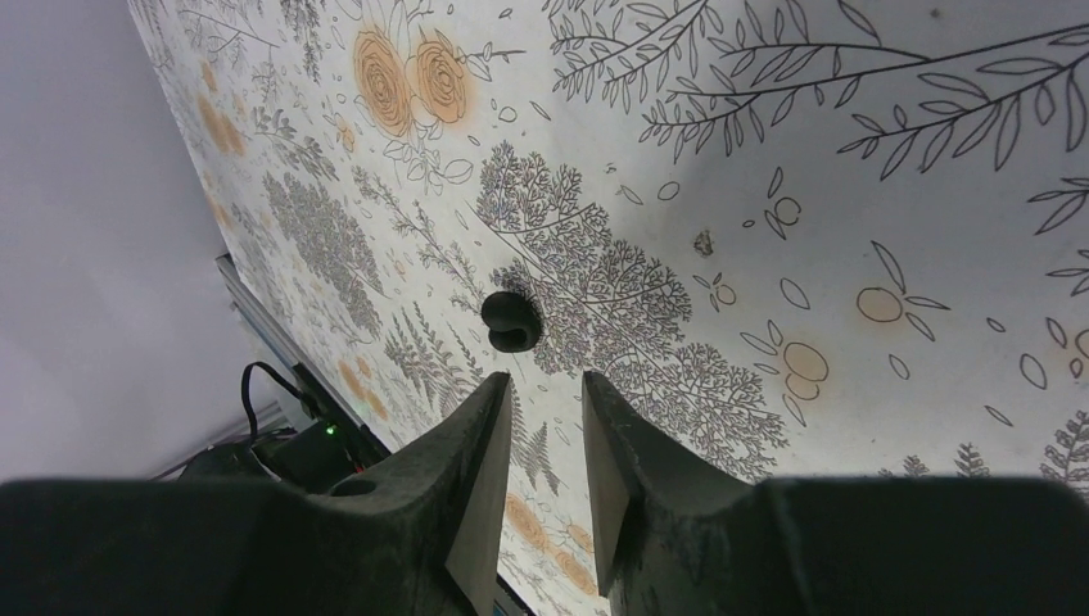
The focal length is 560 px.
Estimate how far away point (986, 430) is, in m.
0.108
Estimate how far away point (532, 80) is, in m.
0.154
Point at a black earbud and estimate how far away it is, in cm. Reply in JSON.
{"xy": [509, 313], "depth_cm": 20.3}
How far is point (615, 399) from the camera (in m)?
0.117
